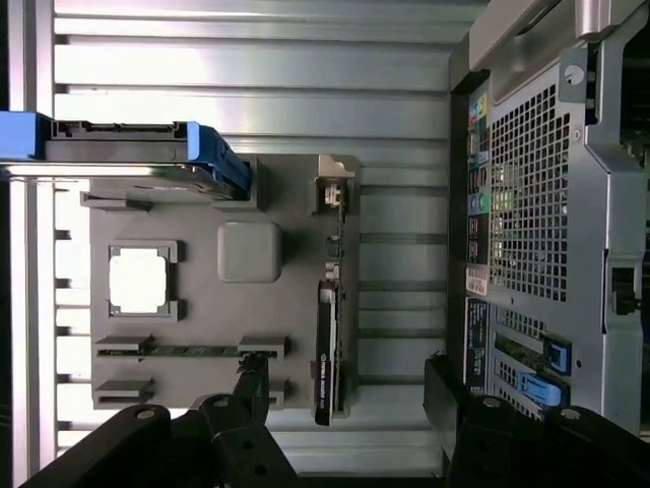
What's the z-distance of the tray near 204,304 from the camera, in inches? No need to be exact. 13
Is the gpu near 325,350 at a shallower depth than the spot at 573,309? nope
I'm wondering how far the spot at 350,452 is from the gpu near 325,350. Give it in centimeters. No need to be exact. 14
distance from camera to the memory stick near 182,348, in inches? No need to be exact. 12
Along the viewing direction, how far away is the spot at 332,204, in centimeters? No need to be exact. 25
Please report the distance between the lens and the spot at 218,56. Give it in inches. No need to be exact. 13
